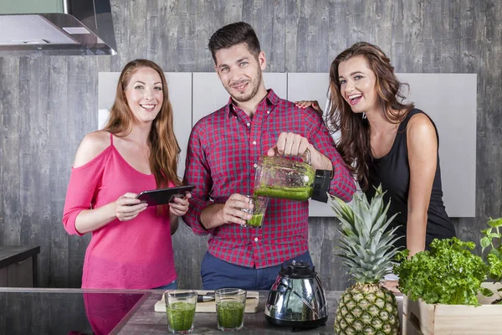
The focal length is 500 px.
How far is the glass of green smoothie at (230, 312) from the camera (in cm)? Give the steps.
Edge pixels: (230, 288), (230, 331)
True span ≈ 11.1 cm
Span in pixels = 331 - 288 = 43 px
Depth = focal length · true span / span in pixels = 500 · 11.1 / 43 = 129.1 cm
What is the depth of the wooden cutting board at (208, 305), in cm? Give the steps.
Edge pixels: (157, 301), (259, 301)
True span ≈ 30.0 cm
Span in pixels = 259 - 157 = 102 px
Depth = focal length · true span / span in pixels = 500 · 30.0 / 102 = 147.1 cm
